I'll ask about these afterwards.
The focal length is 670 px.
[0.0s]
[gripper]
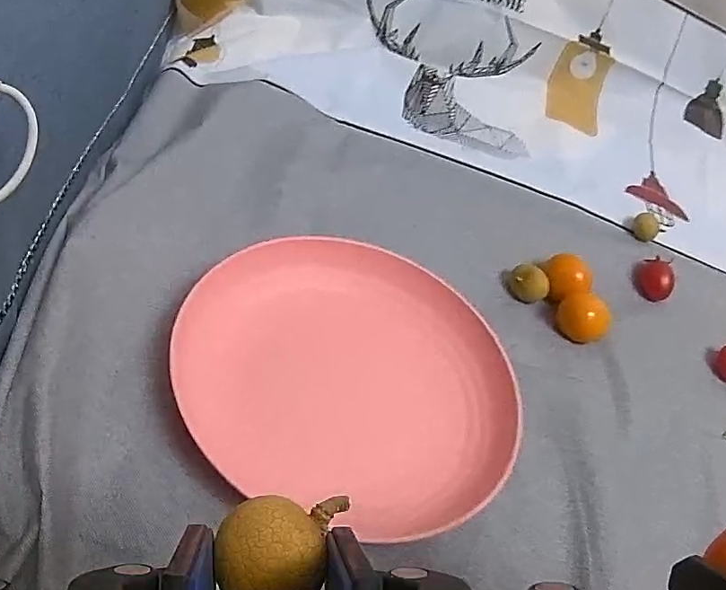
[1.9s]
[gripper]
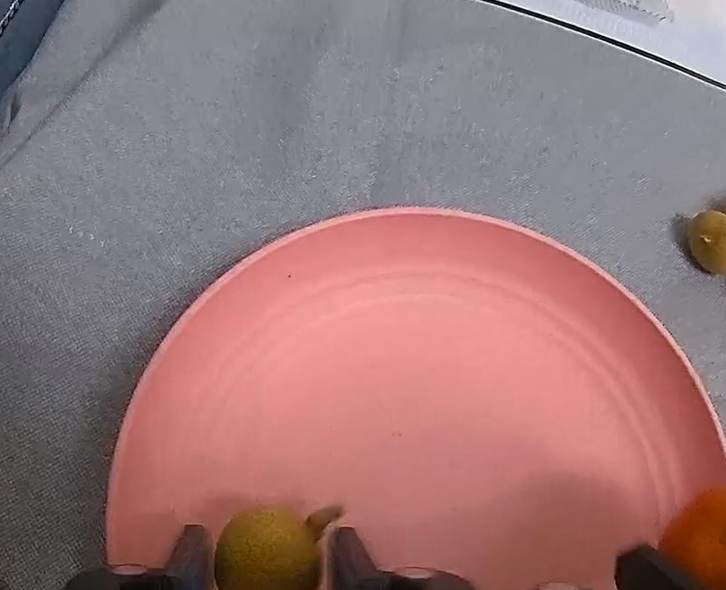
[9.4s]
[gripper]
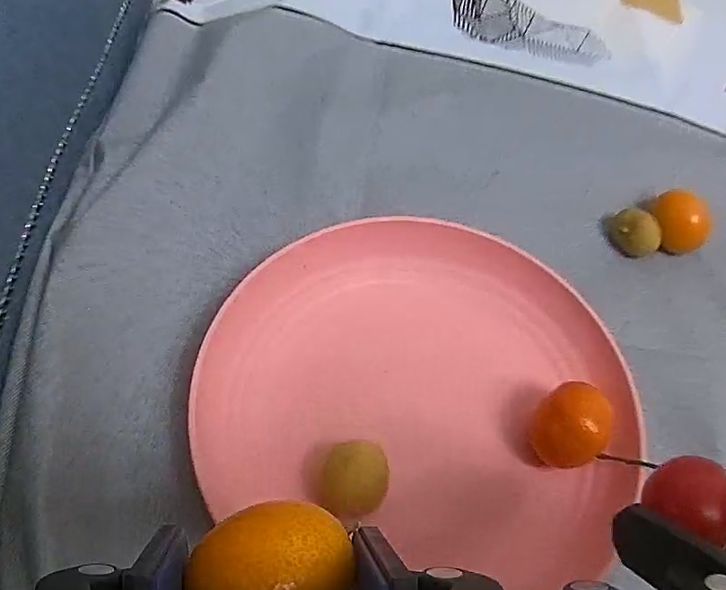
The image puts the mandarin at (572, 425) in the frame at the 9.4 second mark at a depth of 26.9 centimetres.
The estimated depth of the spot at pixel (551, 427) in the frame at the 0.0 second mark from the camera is 40.9 centimetres.
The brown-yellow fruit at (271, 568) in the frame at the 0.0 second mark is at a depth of 12.4 centimetres.
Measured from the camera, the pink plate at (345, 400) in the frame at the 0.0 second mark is 36.9 centimetres away.
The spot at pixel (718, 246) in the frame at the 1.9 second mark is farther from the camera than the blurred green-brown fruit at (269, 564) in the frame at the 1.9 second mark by 14.6 centimetres.
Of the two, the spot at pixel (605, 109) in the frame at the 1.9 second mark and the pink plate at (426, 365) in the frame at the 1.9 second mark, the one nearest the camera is the pink plate at (426, 365) in the frame at the 1.9 second mark.
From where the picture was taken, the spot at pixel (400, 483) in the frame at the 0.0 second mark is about 34.2 centimetres away.
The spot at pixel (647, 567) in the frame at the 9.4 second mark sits 16.0 centimetres from the camera.
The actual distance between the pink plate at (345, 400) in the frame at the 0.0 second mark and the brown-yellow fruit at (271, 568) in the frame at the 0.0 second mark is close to 24.5 centimetres.
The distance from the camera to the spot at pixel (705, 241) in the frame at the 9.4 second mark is 39.0 centimetres.
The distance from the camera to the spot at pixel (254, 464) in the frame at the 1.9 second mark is 18.9 centimetres.
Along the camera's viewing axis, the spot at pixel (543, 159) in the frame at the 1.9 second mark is 28.7 centimetres out.
